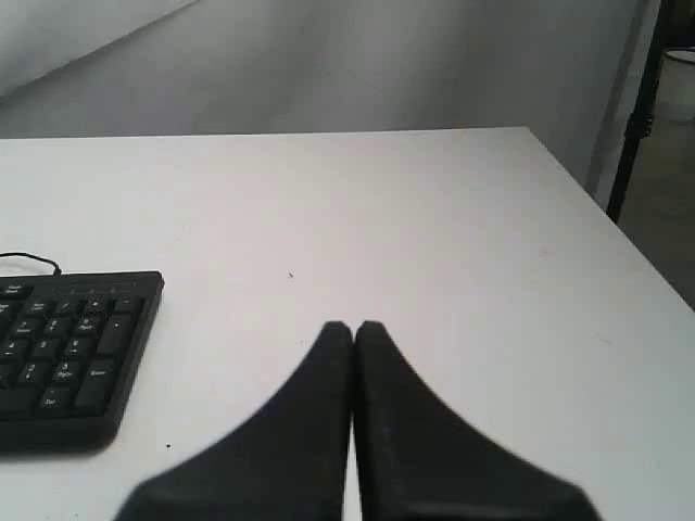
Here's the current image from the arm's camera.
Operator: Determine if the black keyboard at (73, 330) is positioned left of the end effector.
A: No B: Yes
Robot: B: Yes
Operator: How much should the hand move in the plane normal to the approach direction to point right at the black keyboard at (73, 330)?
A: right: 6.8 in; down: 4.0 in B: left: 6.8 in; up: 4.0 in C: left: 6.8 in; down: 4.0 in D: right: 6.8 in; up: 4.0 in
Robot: C: left: 6.8 in; down: 4.0 in
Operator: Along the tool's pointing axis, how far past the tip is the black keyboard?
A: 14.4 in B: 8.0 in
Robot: B: 8.0 in
